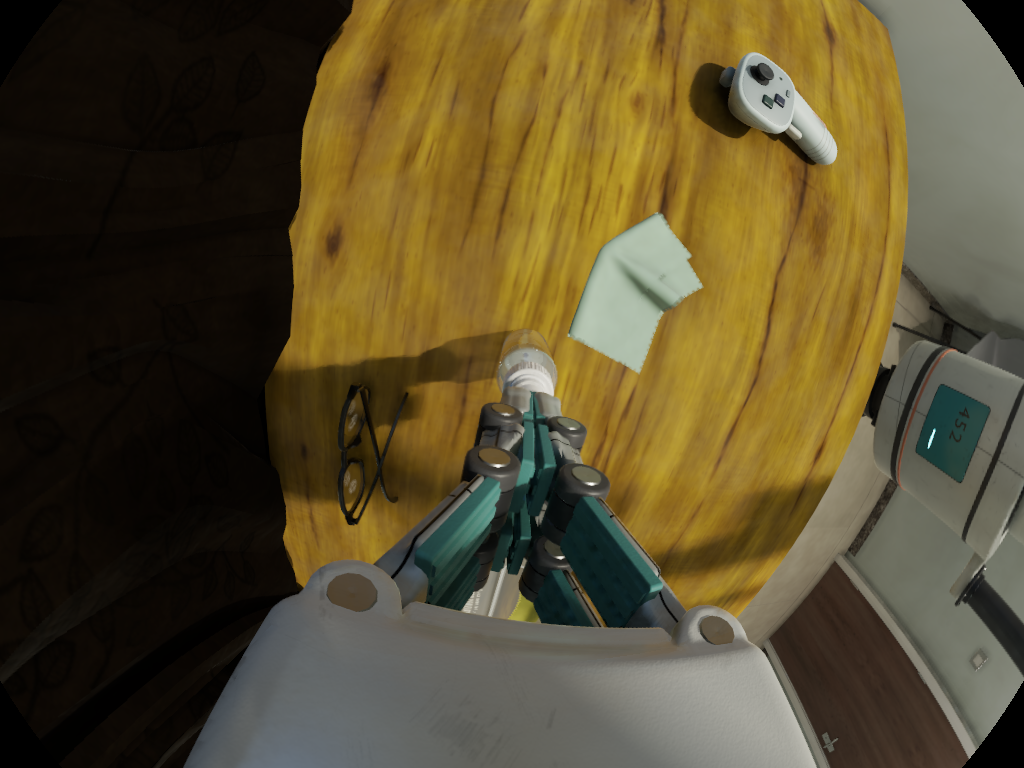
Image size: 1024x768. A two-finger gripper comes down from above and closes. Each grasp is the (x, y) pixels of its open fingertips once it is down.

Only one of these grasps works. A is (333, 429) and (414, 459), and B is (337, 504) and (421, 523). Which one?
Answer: A

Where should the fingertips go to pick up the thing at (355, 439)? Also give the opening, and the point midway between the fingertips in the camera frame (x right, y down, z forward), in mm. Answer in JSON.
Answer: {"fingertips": [[328, 445], [419, 459]], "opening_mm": 86, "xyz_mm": [-120, 59, 286]}

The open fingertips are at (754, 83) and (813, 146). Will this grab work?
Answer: No

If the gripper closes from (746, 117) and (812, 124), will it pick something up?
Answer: No

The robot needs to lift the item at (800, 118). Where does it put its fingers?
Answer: [[769, 77], [800, 155]]

